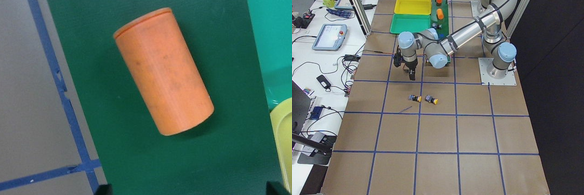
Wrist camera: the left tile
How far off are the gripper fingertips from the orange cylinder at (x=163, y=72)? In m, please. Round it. About 0.08 m.
